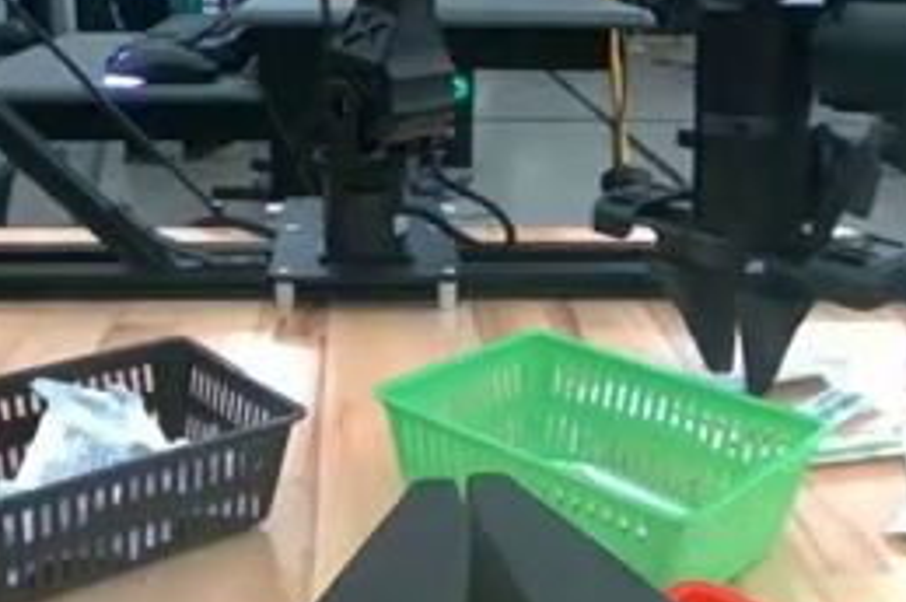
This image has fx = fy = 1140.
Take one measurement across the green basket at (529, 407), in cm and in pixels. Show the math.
True size ≈ 16.6 cm
Edges: (398, 379), (786, 519)
Size in the image = √((786 - 398)² + (519 - 379)²) = 412 px
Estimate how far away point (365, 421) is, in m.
0.586
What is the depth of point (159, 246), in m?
0.785
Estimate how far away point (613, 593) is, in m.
0.079
